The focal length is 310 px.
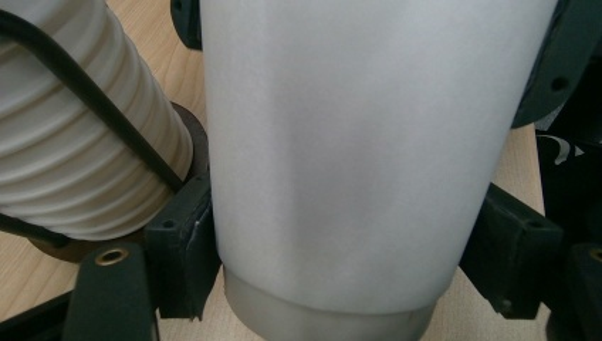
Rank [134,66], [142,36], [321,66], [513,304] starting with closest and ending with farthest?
1. [321,66]
2. [513,304]
3. [134,66]
4. [142,36]

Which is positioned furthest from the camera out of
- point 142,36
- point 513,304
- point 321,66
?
point 142,36

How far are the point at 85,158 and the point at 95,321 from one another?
0.262ft

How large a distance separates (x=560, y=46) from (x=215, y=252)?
91mm

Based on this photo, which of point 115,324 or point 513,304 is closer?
point 115,324

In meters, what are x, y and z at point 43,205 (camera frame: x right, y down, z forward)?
(-0.098, 0.014, 0.116)

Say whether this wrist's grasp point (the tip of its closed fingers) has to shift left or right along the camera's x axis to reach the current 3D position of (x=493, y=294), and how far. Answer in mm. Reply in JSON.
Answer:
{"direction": "right", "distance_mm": 35}

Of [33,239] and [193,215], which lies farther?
[33,239]

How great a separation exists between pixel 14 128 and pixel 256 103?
8.3cm

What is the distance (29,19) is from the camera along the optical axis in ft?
0.253

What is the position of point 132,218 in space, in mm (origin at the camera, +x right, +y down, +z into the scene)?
(-80, 23, 147)

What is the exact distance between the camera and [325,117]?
49 millimetres

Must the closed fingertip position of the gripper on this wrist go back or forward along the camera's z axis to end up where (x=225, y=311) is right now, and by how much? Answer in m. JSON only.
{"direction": "forward", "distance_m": 0.034}

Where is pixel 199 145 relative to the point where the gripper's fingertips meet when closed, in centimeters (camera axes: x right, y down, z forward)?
(-7.0, -2.1, 6.9)

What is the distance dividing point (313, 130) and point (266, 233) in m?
0.023

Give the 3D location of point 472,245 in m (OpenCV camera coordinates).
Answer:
(0.045, 0.020, 0.079)

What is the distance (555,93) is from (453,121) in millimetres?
32

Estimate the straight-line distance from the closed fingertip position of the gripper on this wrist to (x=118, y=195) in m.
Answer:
0.091

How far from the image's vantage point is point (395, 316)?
0.065 meters

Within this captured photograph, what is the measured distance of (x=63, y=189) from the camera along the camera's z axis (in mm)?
112

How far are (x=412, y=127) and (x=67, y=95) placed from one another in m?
0.100

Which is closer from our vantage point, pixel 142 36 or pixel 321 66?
pixel 321 66

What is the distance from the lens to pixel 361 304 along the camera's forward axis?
2.43 inches

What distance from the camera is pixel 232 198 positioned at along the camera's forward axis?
0.207 ft

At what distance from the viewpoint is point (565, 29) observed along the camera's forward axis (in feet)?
0.200

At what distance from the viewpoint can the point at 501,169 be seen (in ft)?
0.587

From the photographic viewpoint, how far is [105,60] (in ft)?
0.341
